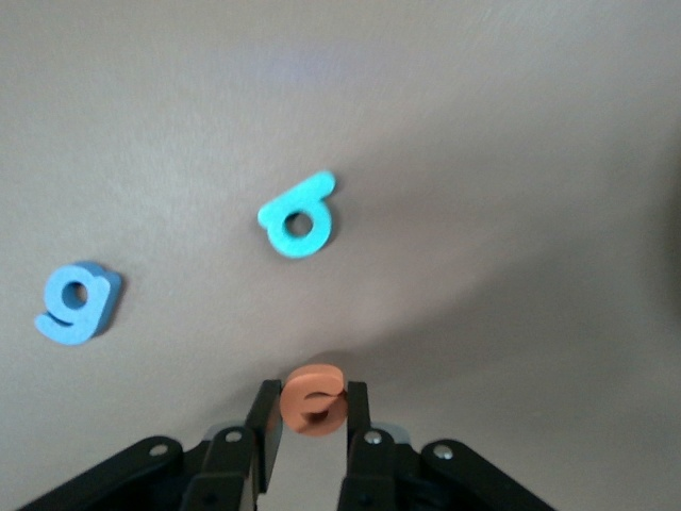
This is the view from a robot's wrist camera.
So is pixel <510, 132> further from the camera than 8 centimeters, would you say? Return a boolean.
true
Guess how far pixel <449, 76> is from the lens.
Along the camera's viewing axis, pixel <449, 76> is 15.4 centimeters out.
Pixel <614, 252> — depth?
The camera is separated from pixel <614, 252> by 16.5 centimeters.
